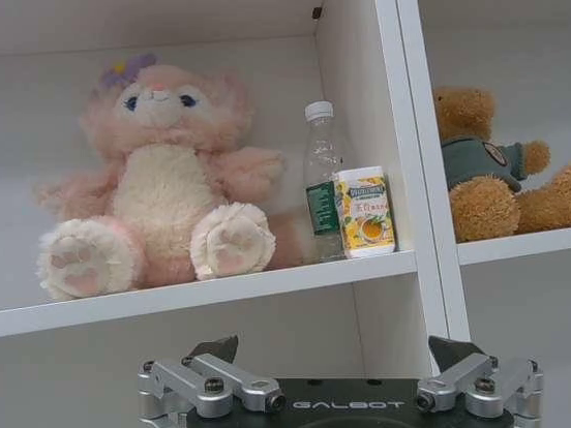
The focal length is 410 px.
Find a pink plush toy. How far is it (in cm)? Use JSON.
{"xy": [169, 216], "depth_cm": 39.0}
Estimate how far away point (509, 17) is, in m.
0.60
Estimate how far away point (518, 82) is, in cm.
61.8
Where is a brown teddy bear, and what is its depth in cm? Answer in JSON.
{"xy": [558, 211], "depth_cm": 42.2}
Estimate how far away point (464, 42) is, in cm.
60.8
